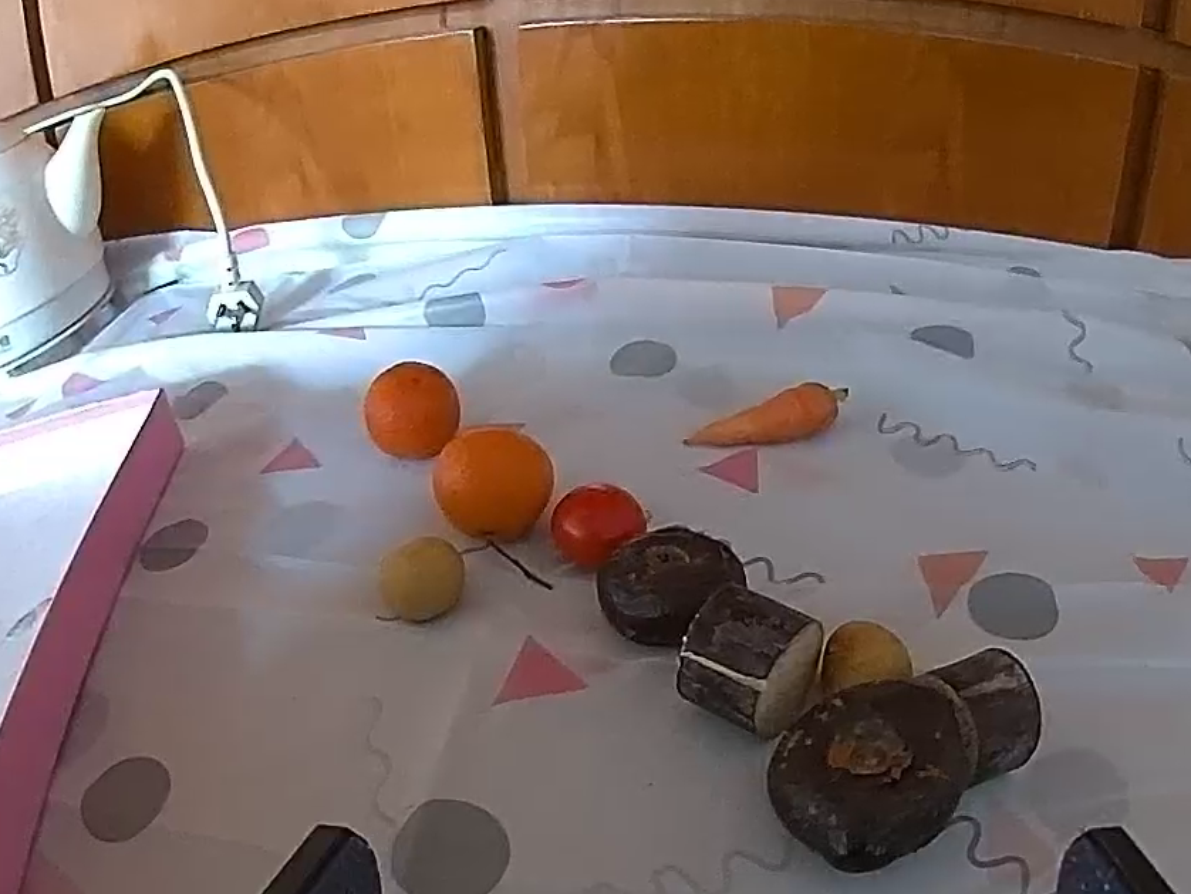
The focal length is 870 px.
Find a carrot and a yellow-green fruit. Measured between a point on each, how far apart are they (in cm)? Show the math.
Carrot: pixel (802, 411), depth ≈ 34.0 cm
Yellow-green fruit: pixel (422, 577), depth ≈ 25.7 cm
Gap in the image plane ≈ 14.0 cm
Depth gap = 34.0 - 25.7 = 8.3 cm
Straight-line distance = √(gap in the image plane² + depth gap²) = √(14.0² + 8.3²) = 16.3 cm
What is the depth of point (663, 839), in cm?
20.7
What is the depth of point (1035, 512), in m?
0.313
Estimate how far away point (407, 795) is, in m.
0.213
